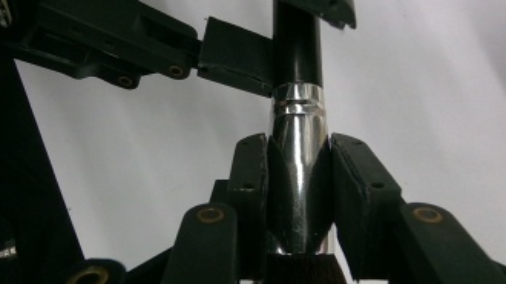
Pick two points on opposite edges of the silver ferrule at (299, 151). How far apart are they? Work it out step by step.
Physical size ≈ 4.2 cm
Edge pixels: (299, 83), (299, 252)
Apparent size = 252 − 83 = 169 px
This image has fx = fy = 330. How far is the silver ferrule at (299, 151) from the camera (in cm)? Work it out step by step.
Distance from the camera = focal length × physical size ÷ apparent size = 330 × 4.2 ÷ 169 = 8.2 cm
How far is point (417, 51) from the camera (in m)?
0.197
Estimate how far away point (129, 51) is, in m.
0.116
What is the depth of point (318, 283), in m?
0.071
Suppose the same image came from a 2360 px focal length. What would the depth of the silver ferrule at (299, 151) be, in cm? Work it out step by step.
Distance from the camera = focal length × physical size ÷ apparent size = 2360 × 4.2 ÷ 169 = 58.7 cm
